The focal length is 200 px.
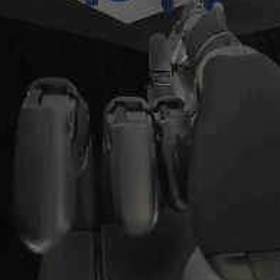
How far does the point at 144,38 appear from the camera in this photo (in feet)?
1.575

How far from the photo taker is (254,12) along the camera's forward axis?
14.38 inches

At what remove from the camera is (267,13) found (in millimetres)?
380

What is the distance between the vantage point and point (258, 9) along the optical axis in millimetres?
350

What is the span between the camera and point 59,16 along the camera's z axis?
0.926 feet

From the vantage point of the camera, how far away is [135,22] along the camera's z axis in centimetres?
36.0

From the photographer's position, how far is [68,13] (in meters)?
0.278

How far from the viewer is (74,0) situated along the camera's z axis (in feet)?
0.800

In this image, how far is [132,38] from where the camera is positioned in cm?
46.2
